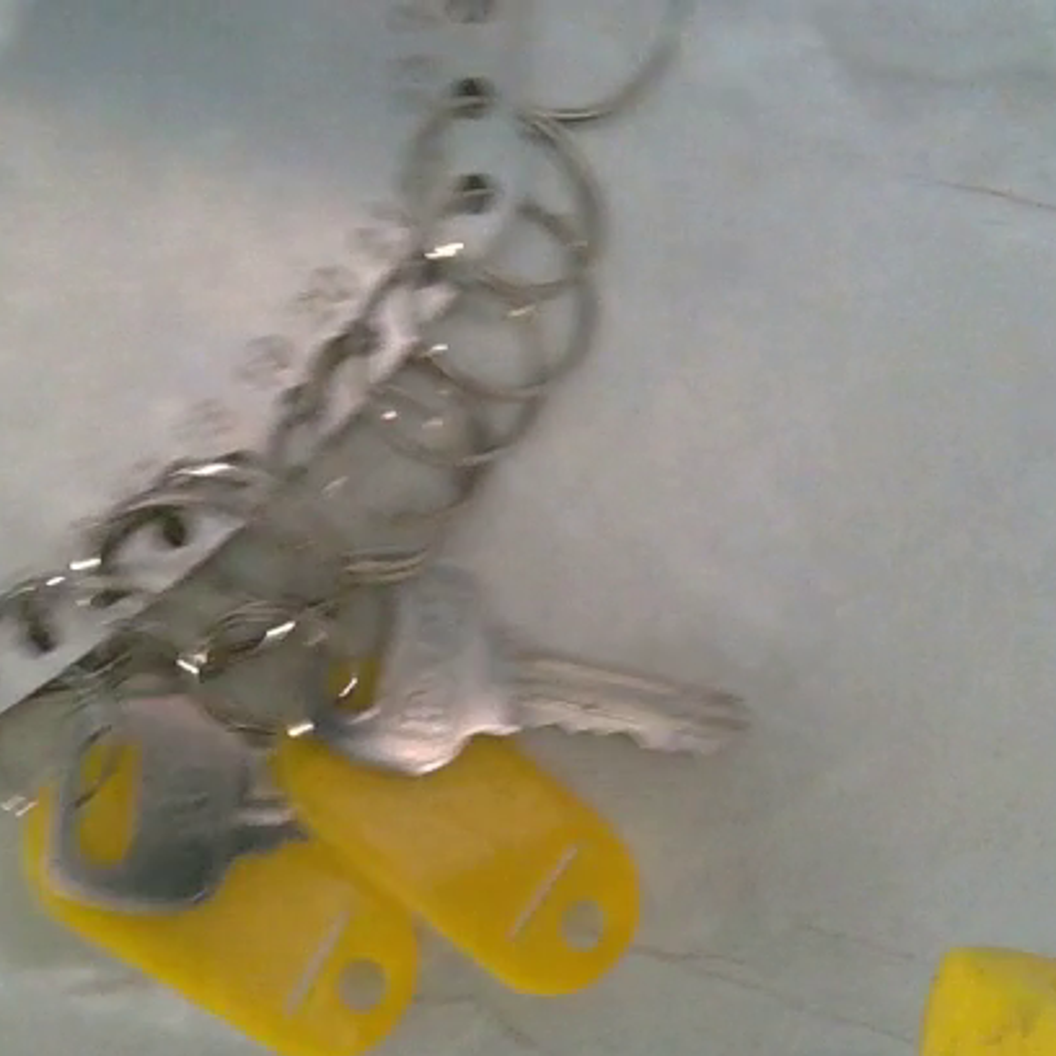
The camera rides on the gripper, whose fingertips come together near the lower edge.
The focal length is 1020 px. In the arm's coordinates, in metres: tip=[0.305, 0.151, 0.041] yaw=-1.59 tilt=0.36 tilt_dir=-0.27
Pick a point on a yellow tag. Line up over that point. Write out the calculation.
Yellow tag: at (487, 847)
Spot straight below the gripper: (415, 904)
Error right in the image ≈ 0.009 m
Error up in the image ≈ 0.006 m
Image right, in the arm's axes = (cos(yaw), sin(yaw)) = (cos(-1.59), sin(-1.59)) = (-0.019, -1.000)
Image up, in the arm's axes = (-sin(yaw), cos(yaw)) = (1.000, -0.019)
Move = error right · image right + error up · image up = 0.009 · (-0.019, -1.000) + 0.006 · (1.000, -0.019) = (0.006, -0.009) m
Goal = tip + move = (0.305, 0.151) + (0.006, -0.009) = (0.311, 0.142) m
Distance to move = √(0.006² + (-0.009)²) = 0.011 m
Lined up before the move (within 0.02 m)? 0.011 < 0.02, so yes
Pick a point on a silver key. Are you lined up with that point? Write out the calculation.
Silver key: at (459, 679)
Spot straight below the gripper: (415, 904)
Error right in the image ≈ 0.006 m
Error up in the image ≈ 0.026 m
Image right, in the arm's axes = (cos(yaw), sin(yaw)) = (cos(-1.59), sin(-1.59)) = (-0.019, -1.000)
Image up, in the arm's axes = (-sin(yaw), cos(yaw)) = (1.000, -0.019)
Move = error right · image right + error up · image up = 0.006 · (-0.019, -1.000) + 0.026 · (1.000, -0.019) = (0.026, -0.006) m
Goal = tip + move = (0.305, 0.151) + (0.026, -0.006) = (0.331, 0.145) m
Distance to move = √(0.026² + (-0.006)²) = 0.027 m
Lined up (within 0.02 m)? 0.027 ≥ 0.02, so no
